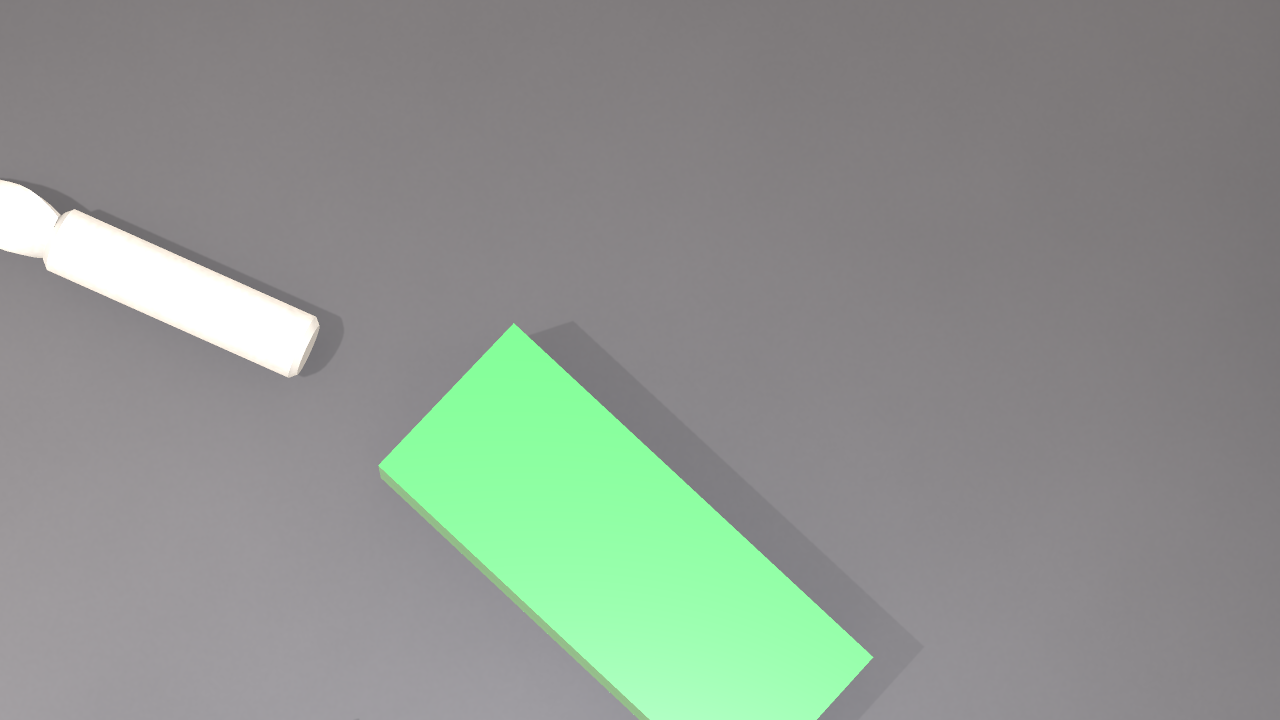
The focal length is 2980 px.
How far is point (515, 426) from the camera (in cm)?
39.3
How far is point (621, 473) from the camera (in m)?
0.393
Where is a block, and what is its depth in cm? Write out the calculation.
Location: (615, 549)
Edge pixels: (554, 639), (692, 490)
Size in the image = √((692 − 554)² + (639 − 490)²) = 203 px
True size ≈ 2.7 cm
Distance = focal length × true size / size in the image = 2980 × 2.7 / 203 = 39.6 cm
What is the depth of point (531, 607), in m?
0.389
